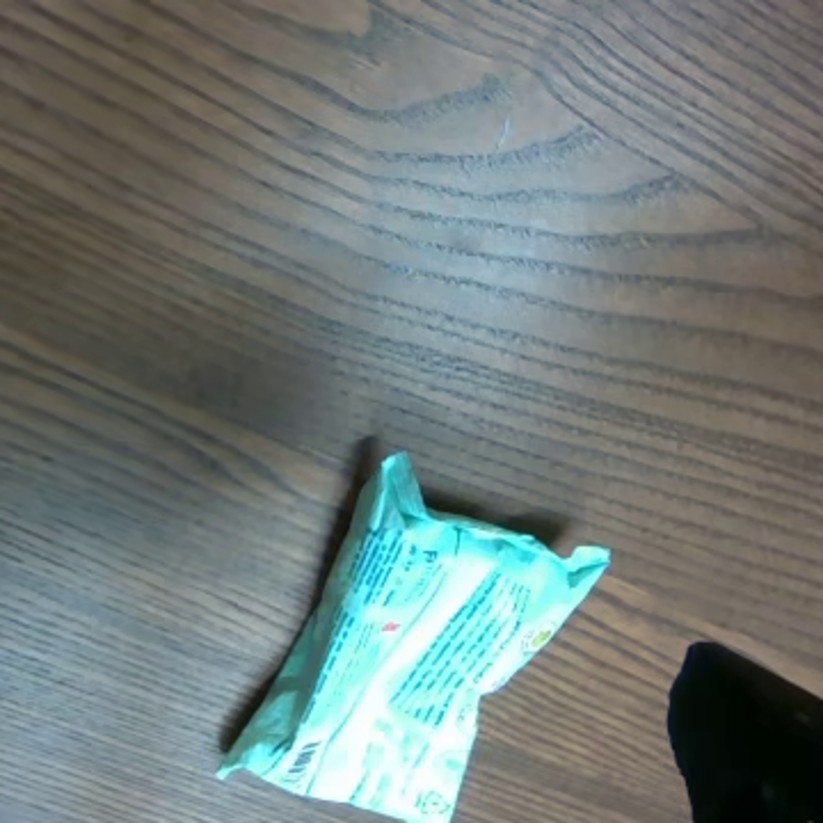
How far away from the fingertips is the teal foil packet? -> 5.0 inches
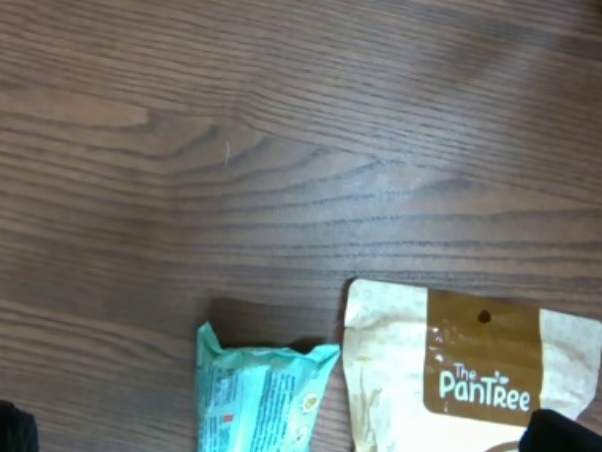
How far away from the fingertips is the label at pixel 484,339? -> 8.6 inches
